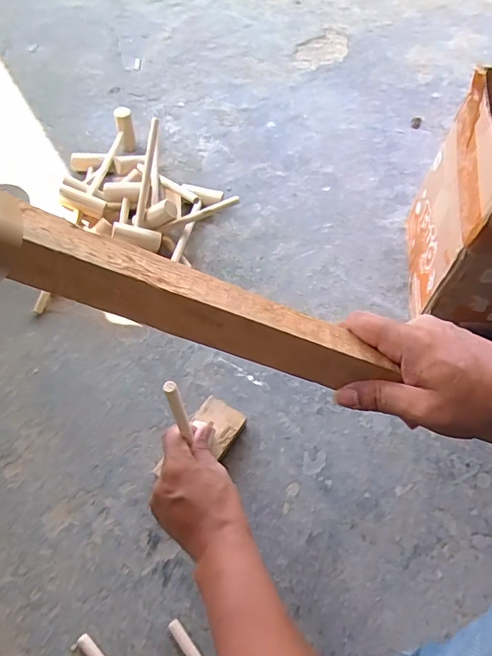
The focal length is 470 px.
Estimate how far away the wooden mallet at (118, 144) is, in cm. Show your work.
Opposite edges: (124, 107), (93, 195)
Physical span: about 16.2 cm
Apparent span = sqrt((124 - 93)^2 + (195 - 107)^2) = 93 px
Depth = focal length * physical span / apparent span = 470 * 16.2 / 93 = 81.9 cm
